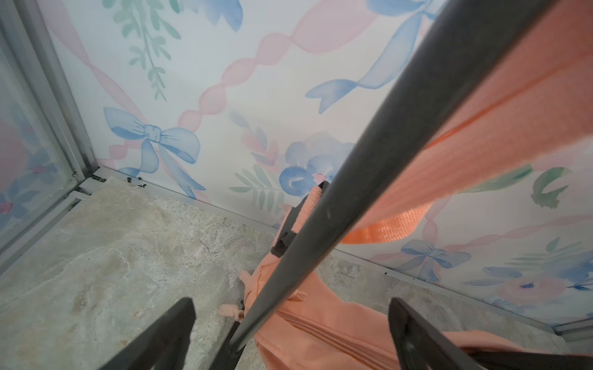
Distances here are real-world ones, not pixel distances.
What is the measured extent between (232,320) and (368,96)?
1.094 feet

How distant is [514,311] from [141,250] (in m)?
0.843

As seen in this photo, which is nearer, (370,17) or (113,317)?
(370,17)

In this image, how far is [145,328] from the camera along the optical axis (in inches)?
10.08

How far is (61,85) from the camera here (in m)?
0.272

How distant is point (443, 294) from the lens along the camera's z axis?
0.470 meters

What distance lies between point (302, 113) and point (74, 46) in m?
0.283

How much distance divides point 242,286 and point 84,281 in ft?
0.651

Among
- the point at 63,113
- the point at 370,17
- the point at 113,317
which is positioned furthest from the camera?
the point at 63,113

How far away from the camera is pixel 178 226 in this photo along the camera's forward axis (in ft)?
1.131

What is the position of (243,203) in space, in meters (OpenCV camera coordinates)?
(-0.093, 0.027, 0.397)

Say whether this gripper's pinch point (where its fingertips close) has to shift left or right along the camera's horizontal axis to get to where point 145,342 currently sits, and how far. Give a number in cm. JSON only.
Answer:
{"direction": "left", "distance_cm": 4.8}

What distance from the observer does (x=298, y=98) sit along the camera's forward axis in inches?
10.23

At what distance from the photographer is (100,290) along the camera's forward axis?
261 millimetres

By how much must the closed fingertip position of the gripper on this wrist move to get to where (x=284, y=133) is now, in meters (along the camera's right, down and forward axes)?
(-0.011, -0.123, 0.199)

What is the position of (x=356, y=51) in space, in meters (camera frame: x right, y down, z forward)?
(0.068, -0.137, 0.221)

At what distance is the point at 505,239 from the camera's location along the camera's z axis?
0.379 meters

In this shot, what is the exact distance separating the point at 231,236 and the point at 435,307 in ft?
1.469

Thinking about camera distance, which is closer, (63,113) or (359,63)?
(359,63)

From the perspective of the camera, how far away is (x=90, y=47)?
246 millimetres

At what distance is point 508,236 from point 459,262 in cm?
10.1

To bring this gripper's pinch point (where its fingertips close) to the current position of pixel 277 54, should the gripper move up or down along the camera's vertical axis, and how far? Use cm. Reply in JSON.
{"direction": "up", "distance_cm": 19.0}

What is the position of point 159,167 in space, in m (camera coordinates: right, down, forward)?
(-0.233, -0.035, 0.364)

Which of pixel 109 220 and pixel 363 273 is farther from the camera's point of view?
pixel 363 273

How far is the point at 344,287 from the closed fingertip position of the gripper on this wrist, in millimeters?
336

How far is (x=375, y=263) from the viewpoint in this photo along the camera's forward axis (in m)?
0.479

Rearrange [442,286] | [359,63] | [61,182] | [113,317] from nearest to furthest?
[359,63], [113,317], [61,182], [442,286]
